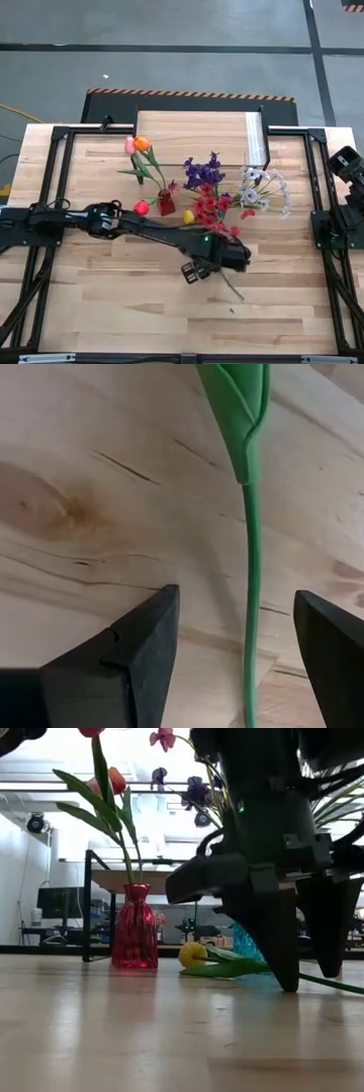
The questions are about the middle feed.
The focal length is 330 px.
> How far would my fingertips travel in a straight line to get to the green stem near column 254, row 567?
The gap between the jaw tips and the green stem near column 254, row 567 is about 18 mm.
